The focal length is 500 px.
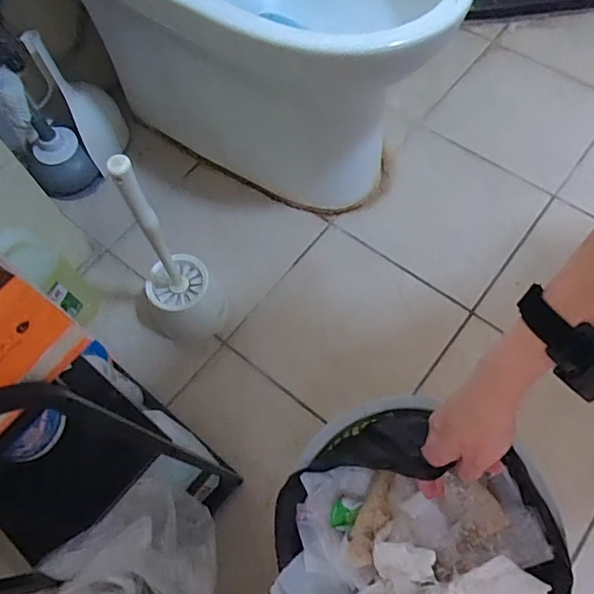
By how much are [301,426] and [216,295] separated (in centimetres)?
27.7

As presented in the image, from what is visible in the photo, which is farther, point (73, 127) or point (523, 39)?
point (523, 39)

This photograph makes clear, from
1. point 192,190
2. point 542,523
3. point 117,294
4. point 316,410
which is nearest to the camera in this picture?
point 542,523

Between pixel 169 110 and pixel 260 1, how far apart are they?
261mm

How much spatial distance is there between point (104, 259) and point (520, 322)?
79.9 centimetres

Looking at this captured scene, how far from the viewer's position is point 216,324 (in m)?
0.875

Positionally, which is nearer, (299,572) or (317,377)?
(299,572)

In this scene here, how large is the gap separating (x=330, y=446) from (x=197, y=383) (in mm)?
365

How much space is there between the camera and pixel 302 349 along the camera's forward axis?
2.897 feet

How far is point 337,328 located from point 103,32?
662 millimetres

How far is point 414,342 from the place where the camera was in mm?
878

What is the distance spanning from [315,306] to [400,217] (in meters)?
0.240

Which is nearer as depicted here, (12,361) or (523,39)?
(12,361)

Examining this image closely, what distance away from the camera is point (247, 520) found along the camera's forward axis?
73.7 centimetres

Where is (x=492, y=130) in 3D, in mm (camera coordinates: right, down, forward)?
(439, -373, 1125)

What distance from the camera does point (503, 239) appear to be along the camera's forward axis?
0.928 metres

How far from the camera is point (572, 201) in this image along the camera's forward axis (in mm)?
955

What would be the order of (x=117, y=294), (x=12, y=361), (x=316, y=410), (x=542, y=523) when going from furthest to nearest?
(x=117, y=294) → (x=316, y=410) → (x=542, y=523) → (x=12, y=361)

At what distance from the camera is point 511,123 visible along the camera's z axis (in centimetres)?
113.1

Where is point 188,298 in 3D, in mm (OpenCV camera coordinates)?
(-177, 2, 815)

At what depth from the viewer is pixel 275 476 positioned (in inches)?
29.91

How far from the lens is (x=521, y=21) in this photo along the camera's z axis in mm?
1152

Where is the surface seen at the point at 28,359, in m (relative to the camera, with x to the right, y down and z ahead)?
(-0.121, 0.028, 0.226)
